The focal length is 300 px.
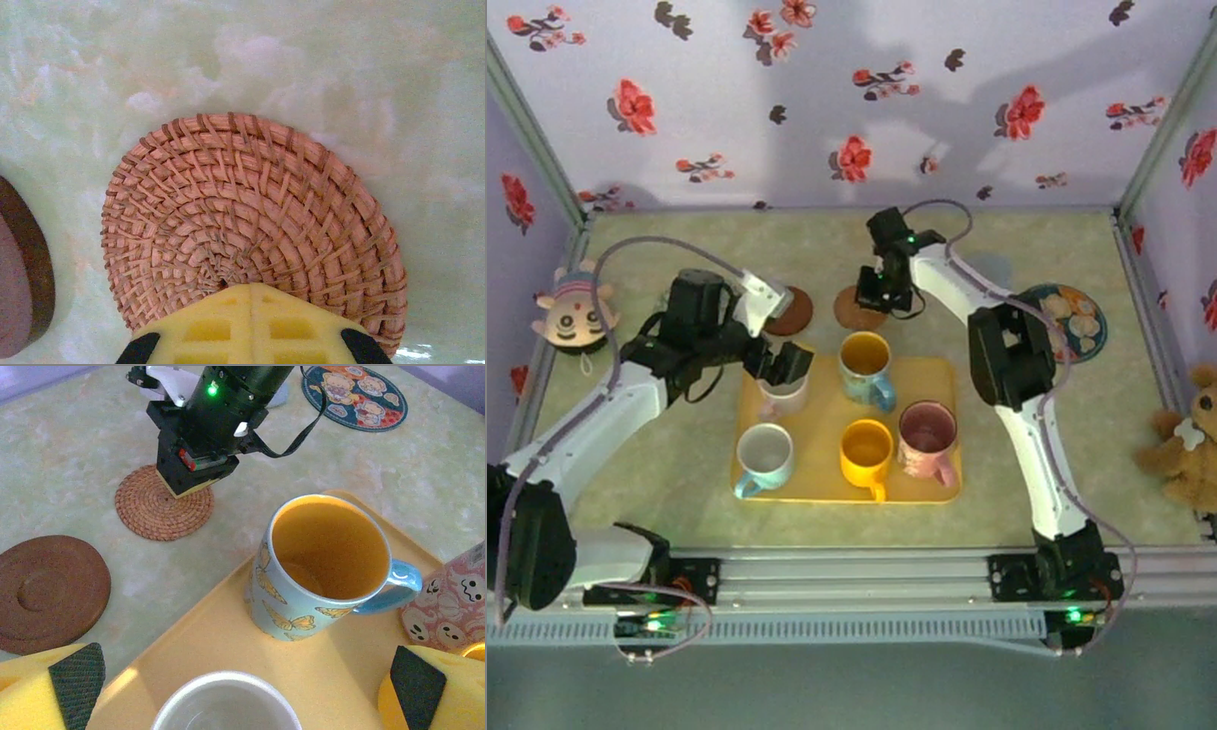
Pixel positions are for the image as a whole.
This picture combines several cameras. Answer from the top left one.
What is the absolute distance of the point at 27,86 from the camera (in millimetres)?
119

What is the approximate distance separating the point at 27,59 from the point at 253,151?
0.333ft

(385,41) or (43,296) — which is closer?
(385,41)

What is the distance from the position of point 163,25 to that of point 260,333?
0.09 m

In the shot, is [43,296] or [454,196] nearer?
[454,196]

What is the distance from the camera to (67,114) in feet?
0.37

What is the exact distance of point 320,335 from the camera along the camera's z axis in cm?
6.3

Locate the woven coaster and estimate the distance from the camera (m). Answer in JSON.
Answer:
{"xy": [250, 227], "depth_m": 0.089}

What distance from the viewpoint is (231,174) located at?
0.09 m

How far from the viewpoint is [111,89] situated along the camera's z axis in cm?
10.4

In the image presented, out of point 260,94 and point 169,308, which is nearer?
point 260,94

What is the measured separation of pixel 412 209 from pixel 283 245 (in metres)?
0.04

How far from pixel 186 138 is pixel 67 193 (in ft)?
0.22

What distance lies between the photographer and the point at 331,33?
0.244ft

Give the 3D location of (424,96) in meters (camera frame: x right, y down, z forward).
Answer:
(0.043, -0.021, 0.070)

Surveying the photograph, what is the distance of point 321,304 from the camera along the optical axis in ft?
0.28

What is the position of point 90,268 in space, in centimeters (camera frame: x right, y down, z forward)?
(-6.8, 3.8, 12.9)

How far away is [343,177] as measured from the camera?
7.9 centimetres
